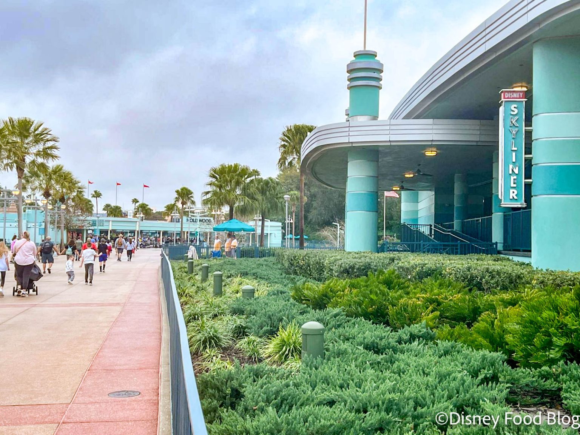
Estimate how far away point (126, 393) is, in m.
6.64
